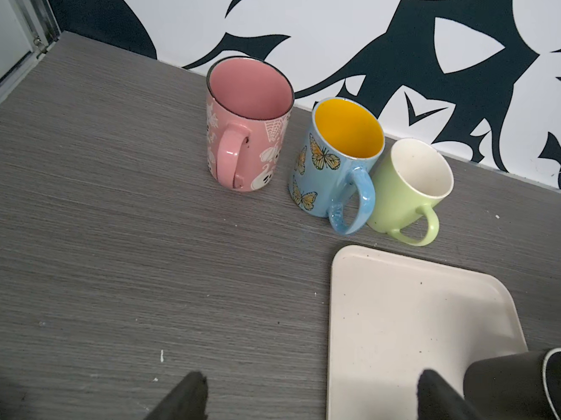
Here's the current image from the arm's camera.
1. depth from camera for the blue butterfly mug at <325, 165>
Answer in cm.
Around 30.1 centimeters.
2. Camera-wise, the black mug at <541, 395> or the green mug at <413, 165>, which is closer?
The black mug.
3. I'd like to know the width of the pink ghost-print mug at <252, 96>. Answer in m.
Around 0.080 meters.
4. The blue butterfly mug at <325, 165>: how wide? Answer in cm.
Around 8.1 centimeters.
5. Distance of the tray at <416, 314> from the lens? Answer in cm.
Around 35.6 centimeters.
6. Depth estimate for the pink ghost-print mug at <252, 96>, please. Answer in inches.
Around 12.8 inches.
